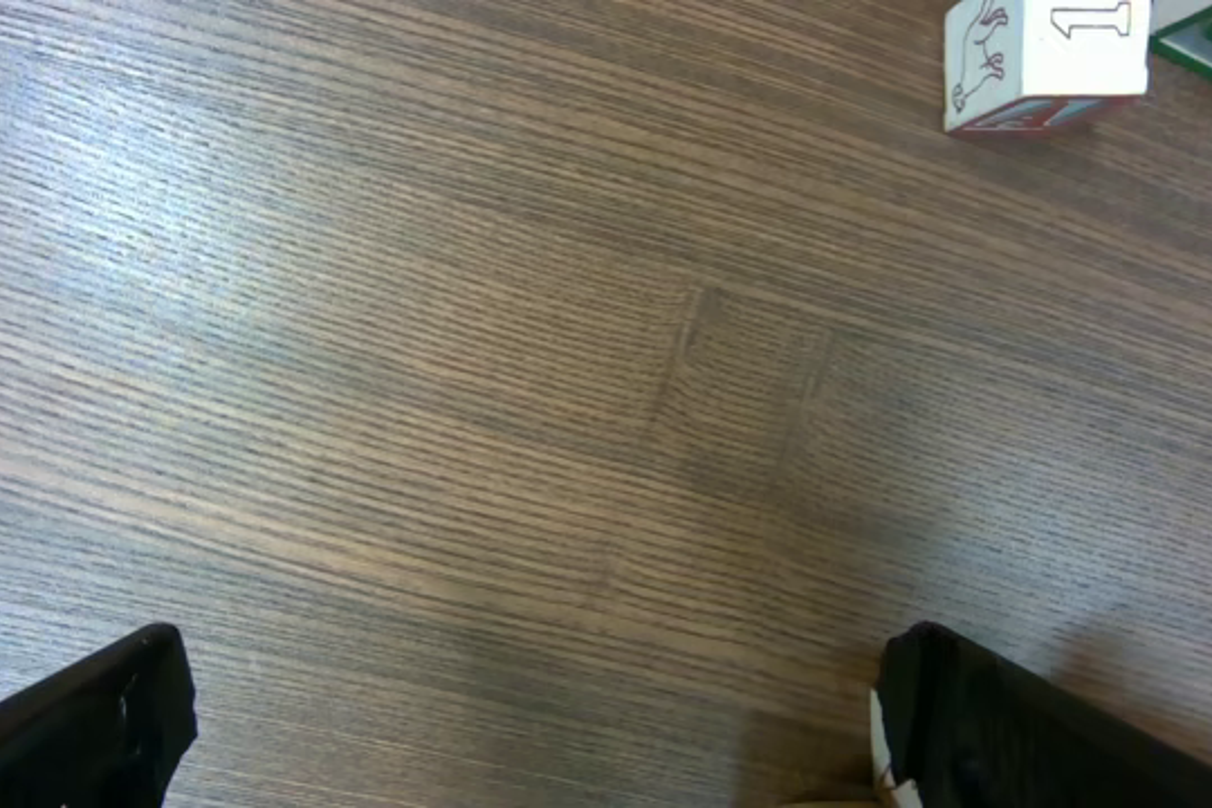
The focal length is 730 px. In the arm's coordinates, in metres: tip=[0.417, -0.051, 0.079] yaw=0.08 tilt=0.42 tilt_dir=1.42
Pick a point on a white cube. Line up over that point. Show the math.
White cube: at (1044, 54)
Where the gripper would land: (511, 522)
Gap right in the image ≈ 0.116 m
Gap up in the image ≈ 0.110 m
Image right, in the arm's axes = (cos(yaw), sin(yaw)) = (cos(0.08), sin(0.08)) = (0.997, 0.080)
Image up, in the arm's axes = (-sin(yaw), cos(yaw)) = (-0.080, 0.997)
Move = gap right × image right + gap up × image up = 0.116 × (0.997, 0.080) + 0.110 × (-0.080, 0.997) = (0.107, 0.119) m
Target = tip + move = (0.417, -0.051) + (0.107, 0.119) = (0.524, 0.068) m
Distance to move = √(0.107² + 0.119²) = 0.160 m
Lined up before moving (within 0.02 m)? 0.160 ≥ 0.02, so no
